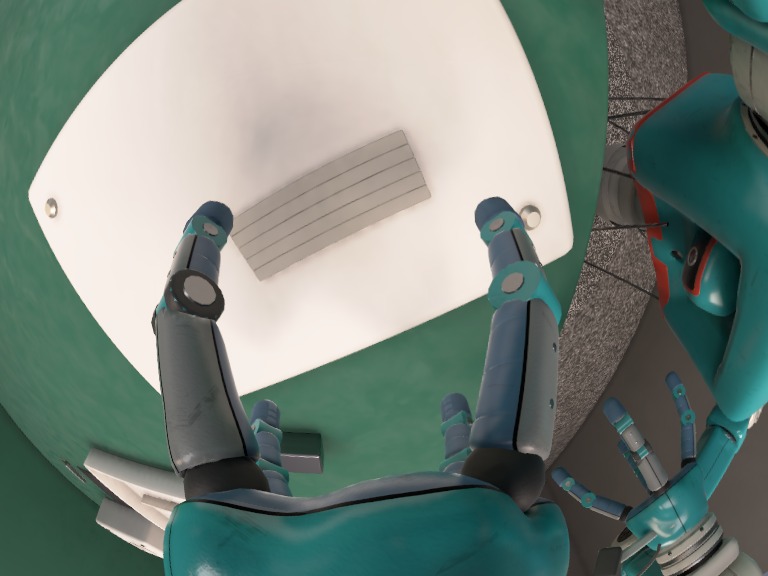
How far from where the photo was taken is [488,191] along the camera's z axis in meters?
0.155

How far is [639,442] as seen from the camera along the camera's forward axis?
13.4cm

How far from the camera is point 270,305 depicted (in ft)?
0.571

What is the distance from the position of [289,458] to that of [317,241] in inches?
9.40

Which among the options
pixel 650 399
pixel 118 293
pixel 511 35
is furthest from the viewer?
pixel 650 399

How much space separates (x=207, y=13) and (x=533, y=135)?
7.89 inches

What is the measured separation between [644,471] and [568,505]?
281.4 centimetres

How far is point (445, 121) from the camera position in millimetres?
135

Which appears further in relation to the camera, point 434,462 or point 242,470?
point 434,462

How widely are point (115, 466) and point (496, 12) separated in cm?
75.1

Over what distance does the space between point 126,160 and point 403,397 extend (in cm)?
30.0

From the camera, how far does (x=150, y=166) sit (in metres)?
0.123

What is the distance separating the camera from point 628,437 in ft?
0.464

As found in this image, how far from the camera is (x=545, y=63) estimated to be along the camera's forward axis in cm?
14.6

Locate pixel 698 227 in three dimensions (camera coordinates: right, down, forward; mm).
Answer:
(384, -74, 203)

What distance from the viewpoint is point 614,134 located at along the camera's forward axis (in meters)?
0.836

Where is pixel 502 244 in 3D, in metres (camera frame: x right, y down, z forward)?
(0.033, -0.012, 0.077)

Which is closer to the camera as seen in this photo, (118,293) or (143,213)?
(143,213)

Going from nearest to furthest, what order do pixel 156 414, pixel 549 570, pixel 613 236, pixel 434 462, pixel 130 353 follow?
pixel 549 570 → pixel 130 353 → pixel 156 414 → pixel 434 462 → pixel 613 236

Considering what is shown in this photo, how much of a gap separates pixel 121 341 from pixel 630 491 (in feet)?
8.288

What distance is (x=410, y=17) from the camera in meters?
0.105

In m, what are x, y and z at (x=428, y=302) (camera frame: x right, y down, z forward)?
(0.028, 0.009, 0.185)

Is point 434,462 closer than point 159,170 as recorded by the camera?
No
